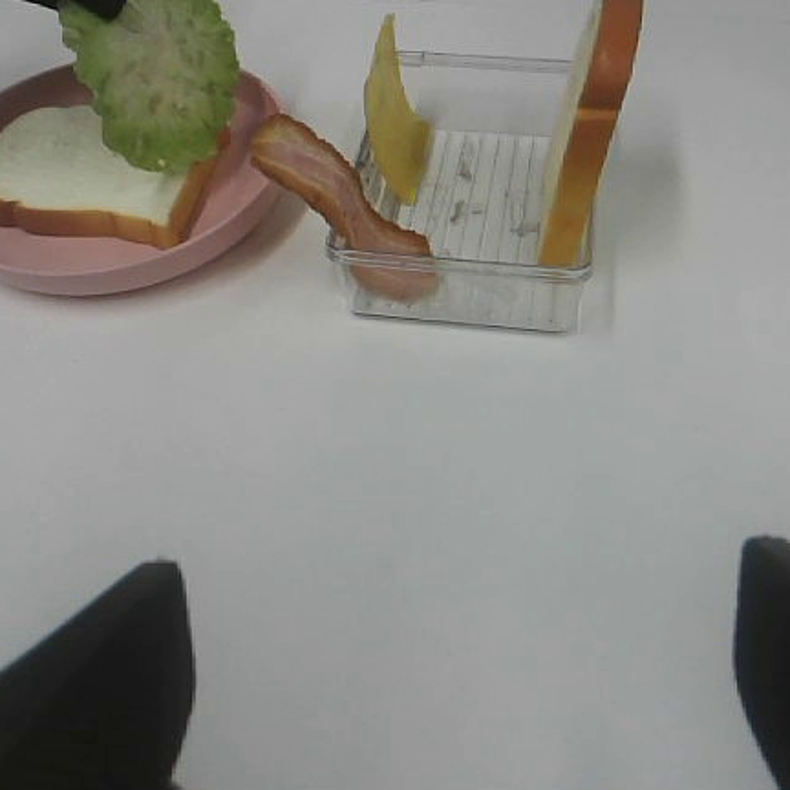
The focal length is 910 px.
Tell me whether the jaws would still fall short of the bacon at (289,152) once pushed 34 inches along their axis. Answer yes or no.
No
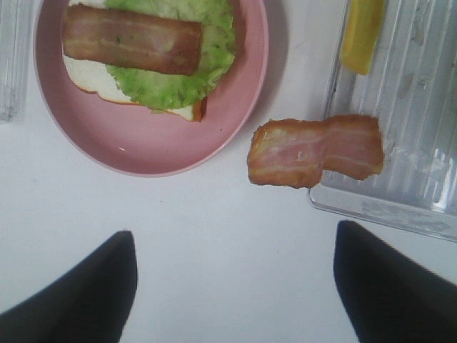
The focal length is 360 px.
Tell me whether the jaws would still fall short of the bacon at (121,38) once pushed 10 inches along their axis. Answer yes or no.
No
